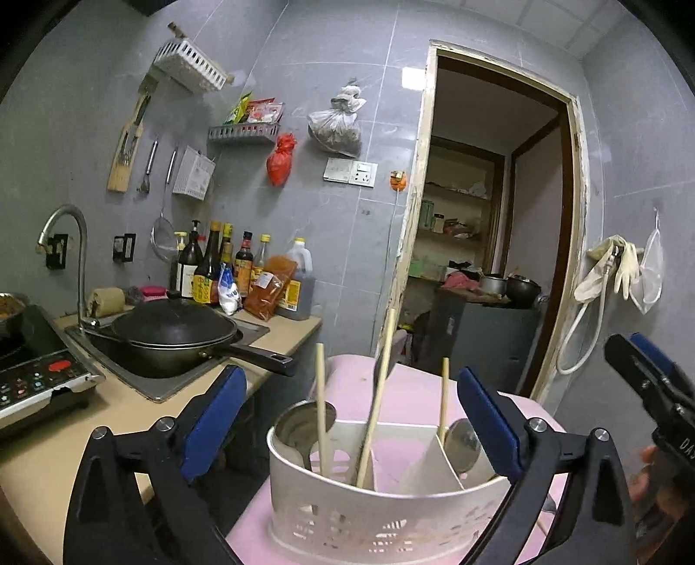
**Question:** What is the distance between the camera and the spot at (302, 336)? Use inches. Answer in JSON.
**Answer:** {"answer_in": 27}

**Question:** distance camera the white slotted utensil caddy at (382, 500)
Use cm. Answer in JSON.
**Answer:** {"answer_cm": 11}

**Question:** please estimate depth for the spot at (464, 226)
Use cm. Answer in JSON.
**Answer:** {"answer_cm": 204}

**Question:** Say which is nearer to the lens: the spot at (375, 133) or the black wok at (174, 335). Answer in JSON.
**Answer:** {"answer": "black wok at (174, 335)"}

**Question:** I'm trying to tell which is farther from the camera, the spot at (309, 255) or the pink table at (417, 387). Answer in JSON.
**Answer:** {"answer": "spot at (309, 255)"}

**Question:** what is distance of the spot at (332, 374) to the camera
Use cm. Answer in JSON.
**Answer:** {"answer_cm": 51}

